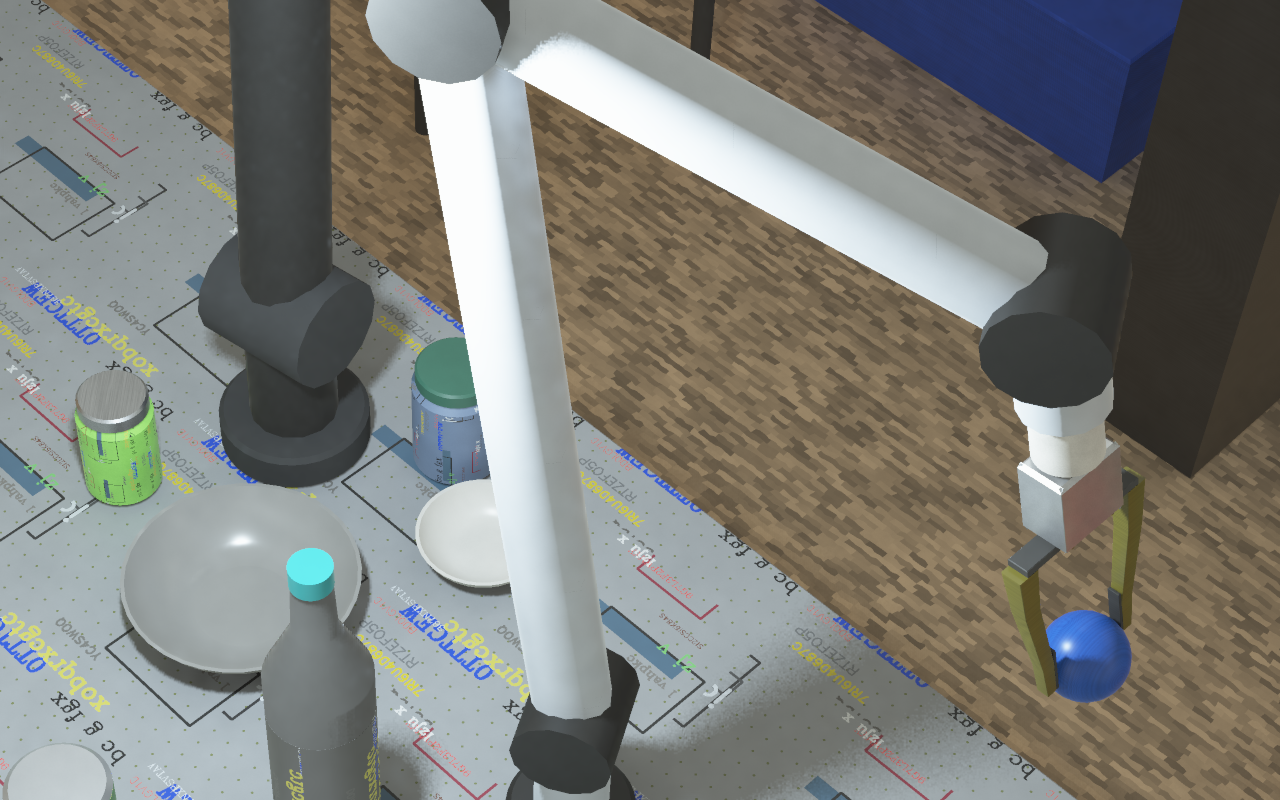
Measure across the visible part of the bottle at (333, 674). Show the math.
Physical size ~ 7.5 cm
Edge pixels: (261, 678), (374, 672)
Size in pixels = sqrt((374 - 261)**2 + (678 - 672)**2) = 113 px
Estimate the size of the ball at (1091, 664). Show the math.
Physical size ~ 5.5 cm
Edge pixels: (1084, 610), (1097, 700)
Size in pixels = sqrt((1097 - 1084)**2 + (700 - 610)**2) = 91 px
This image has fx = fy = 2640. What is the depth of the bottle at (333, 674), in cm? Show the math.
Distance from the camera = focal length * physical size / size in pixels = 2640 * 7.5 / 113 = 175.2 cm
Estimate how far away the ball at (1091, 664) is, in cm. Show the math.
Distance from the camera = focal length * physical size / size in pixels = 2640 * 5.5 / 91 = 159.6 cm
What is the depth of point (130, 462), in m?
2.054
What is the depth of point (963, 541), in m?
3.285
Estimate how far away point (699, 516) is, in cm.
211.6
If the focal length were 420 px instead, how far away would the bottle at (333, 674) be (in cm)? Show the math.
Distance from the camera = focal length * physical size / size in pixels = 420 * 7.5 / 113 = 27.9 cm
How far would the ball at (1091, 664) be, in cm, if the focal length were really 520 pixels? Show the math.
Distance from the camera = focal length * physical size / size in pixels = 520 * 5.5 / 91 = 31.4 cm
